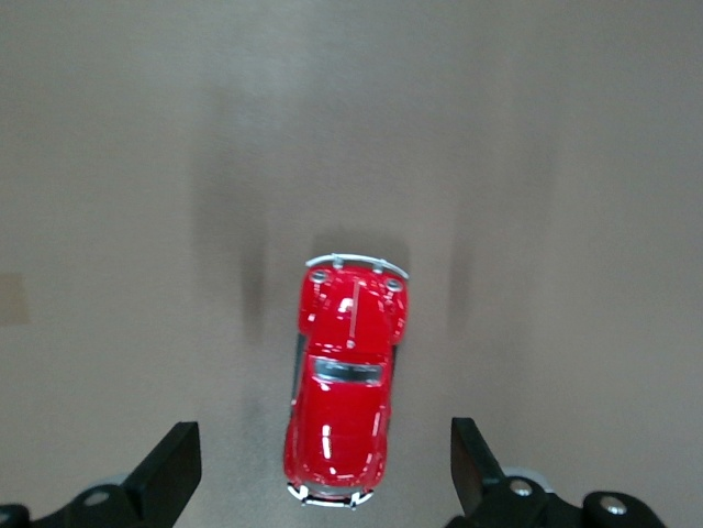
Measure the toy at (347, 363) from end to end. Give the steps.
Actual size ≈ 11.4 cm
Endpoints: (332, 506), (359, 255)
Apparent size = √((359 − 332)² + (506 − 255)²) = 252 px
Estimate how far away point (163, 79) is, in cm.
17.6
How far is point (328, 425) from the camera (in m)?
0.166
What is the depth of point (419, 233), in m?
0.189
